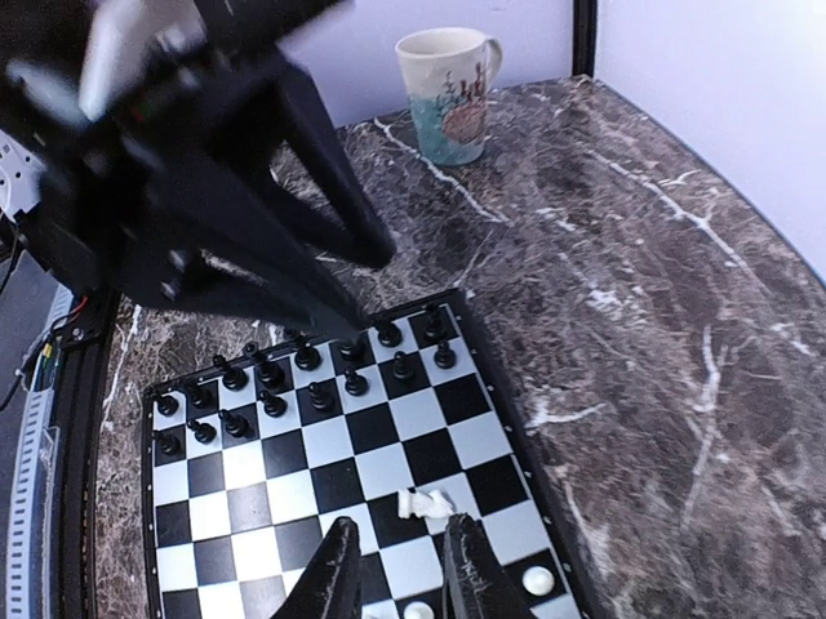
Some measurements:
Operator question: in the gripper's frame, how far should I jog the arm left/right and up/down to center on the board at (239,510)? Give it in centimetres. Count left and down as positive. [10.9, 14.5]
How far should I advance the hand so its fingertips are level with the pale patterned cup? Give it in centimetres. 37.7
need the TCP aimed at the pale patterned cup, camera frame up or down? up
